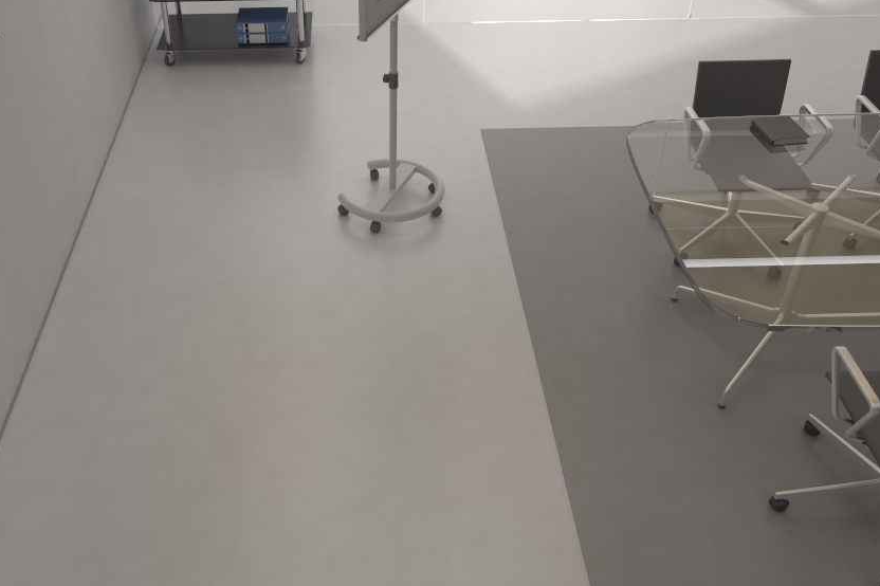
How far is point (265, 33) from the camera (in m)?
6.072
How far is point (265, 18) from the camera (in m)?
6.029
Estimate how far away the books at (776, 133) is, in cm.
387.7
